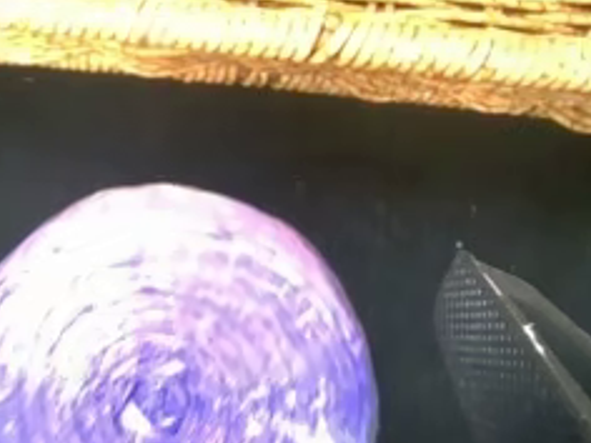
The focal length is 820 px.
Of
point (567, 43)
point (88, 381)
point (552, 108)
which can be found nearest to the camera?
point (88, 381)

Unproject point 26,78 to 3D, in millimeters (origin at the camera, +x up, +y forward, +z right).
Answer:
(40, 218, -73)

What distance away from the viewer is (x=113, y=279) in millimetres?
115

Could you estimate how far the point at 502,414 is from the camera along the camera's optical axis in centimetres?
11.8

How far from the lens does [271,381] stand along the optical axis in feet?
0.388

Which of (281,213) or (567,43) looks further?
(281,213)

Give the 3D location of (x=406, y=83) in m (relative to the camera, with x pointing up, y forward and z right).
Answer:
(0.033, 0.214, 0.025)

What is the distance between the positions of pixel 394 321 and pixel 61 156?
104mm

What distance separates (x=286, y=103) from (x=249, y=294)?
4.71 inches

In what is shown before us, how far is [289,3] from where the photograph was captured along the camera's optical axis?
0.733 ft

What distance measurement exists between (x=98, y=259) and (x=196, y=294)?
0.015 m

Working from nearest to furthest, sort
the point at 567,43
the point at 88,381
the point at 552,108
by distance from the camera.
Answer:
the point at 88,381, the point at 567,43, the point at 552,108

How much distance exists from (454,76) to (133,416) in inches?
3.85

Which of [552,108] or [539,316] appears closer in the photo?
[539,316]

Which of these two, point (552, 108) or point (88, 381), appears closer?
point (88, 381)

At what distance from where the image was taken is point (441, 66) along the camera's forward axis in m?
0.169

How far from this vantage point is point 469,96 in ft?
0.715

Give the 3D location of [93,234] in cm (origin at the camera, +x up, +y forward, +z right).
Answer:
(-0.2, 11.9, -3.0)

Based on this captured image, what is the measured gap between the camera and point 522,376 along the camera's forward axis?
114 millimetres

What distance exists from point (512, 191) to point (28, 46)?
0.135m

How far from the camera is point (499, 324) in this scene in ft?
0.399

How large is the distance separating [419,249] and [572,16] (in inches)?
2.71

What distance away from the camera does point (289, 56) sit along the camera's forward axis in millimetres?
165
